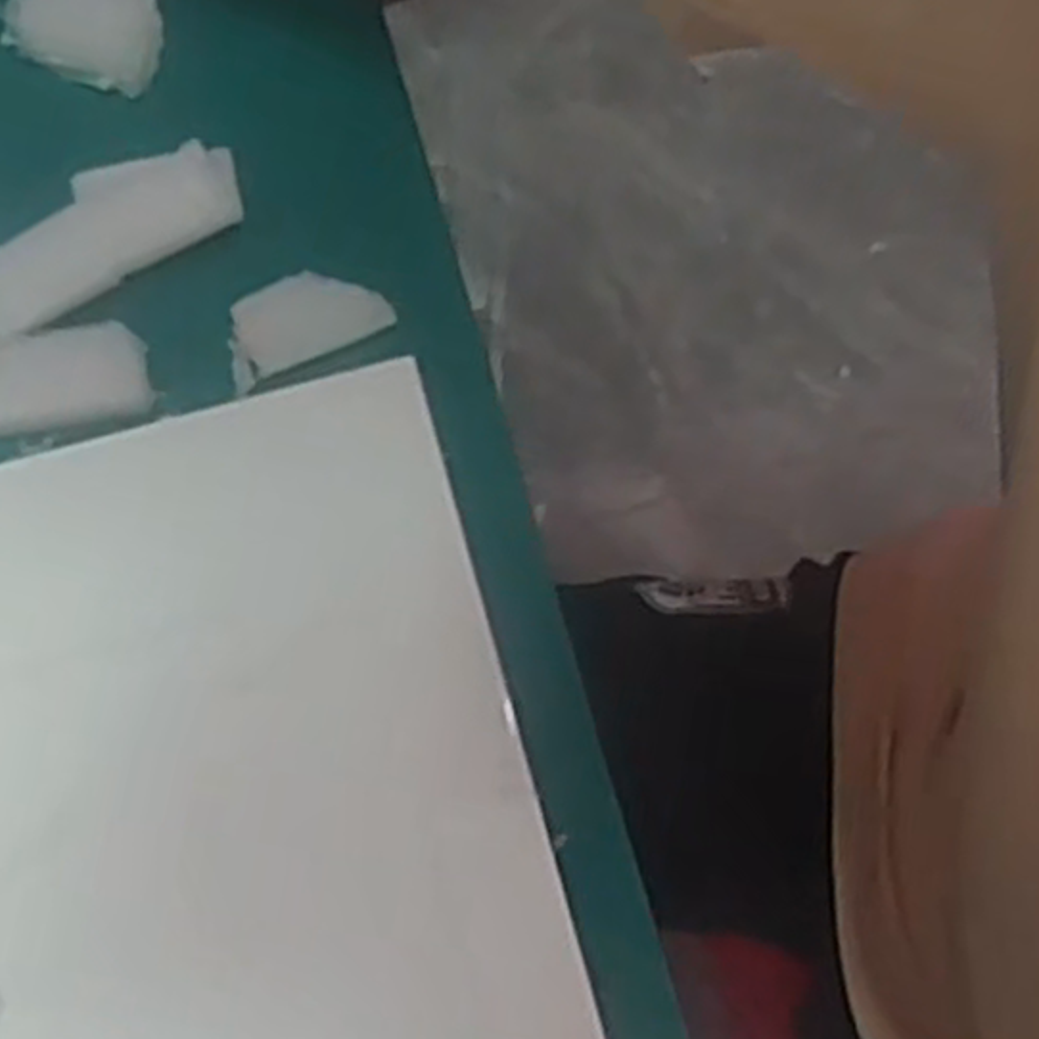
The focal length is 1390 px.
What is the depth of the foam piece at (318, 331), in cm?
45.0
